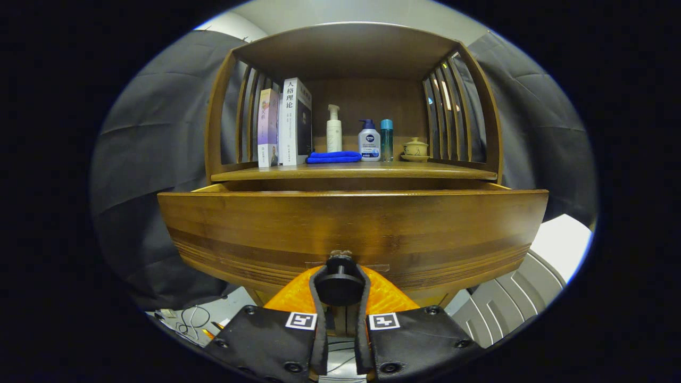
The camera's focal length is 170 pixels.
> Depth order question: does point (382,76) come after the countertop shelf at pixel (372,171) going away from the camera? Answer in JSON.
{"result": true}
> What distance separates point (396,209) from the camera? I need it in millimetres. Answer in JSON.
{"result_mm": 132}
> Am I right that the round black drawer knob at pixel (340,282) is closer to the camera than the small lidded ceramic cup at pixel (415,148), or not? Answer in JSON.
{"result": true}
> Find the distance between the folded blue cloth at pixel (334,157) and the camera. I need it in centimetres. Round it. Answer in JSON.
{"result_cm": 42}
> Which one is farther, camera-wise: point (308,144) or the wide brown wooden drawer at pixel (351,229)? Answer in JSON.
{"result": "point (308,144)"}
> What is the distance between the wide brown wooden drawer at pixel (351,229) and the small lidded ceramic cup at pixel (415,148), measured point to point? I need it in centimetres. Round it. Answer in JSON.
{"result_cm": 42}
